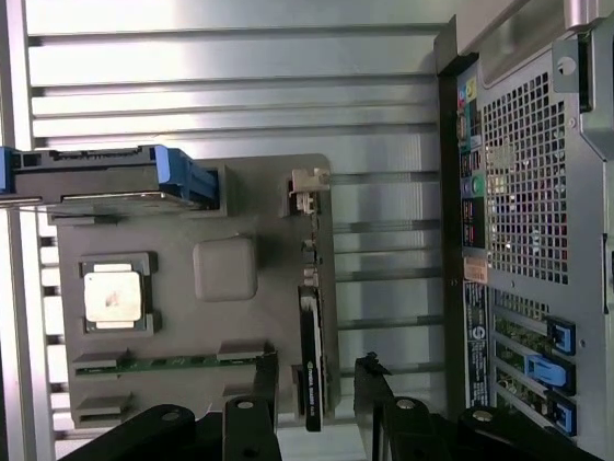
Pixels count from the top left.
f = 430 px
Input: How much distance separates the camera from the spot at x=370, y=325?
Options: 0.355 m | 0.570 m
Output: 0.355 m
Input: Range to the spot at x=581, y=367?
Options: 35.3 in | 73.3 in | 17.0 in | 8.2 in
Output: 8.2 in
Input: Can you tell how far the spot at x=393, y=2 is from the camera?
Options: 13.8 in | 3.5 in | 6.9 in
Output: 13.8 in
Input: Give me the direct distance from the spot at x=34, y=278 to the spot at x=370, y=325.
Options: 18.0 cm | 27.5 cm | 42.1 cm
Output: 27.5 cm
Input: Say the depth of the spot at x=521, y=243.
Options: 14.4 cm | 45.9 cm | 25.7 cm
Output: 25.7 cm
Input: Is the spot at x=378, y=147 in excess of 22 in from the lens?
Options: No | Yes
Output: No
